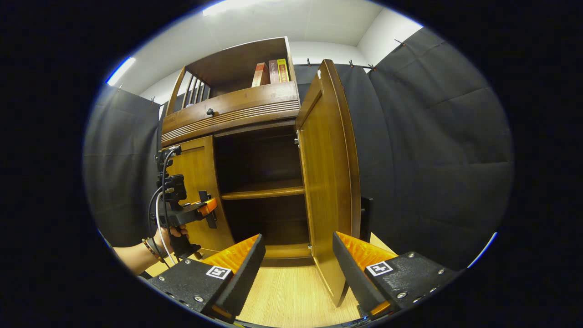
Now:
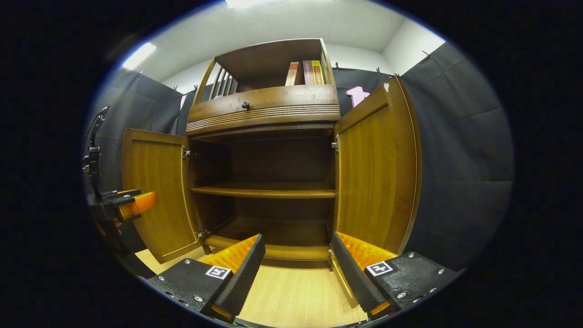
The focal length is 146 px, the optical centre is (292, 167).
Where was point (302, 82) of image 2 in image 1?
[268, 82]
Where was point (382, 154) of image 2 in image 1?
[324, 145]
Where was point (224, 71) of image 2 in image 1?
[195, 79]
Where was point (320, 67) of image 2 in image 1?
[286, 65]
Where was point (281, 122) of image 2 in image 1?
[244, 124]
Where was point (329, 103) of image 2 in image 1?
[290, 99]
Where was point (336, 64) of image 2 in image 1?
[307, 61]
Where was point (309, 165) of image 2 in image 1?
[284, 163]
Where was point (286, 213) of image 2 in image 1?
[269, 213]
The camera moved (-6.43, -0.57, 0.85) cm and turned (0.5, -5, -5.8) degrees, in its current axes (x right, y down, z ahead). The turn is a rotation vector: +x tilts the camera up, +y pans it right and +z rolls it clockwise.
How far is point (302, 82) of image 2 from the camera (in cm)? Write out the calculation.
Match in image 1: (268, 82)
Lens distortion: too large to triangulate
Depth by eye ≈ 62.9 cm
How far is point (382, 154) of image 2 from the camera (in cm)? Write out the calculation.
Match in image 1: (324, 145)
Lens distortion: too large to triangulate
Depth by eye ≈ 17.8 cm
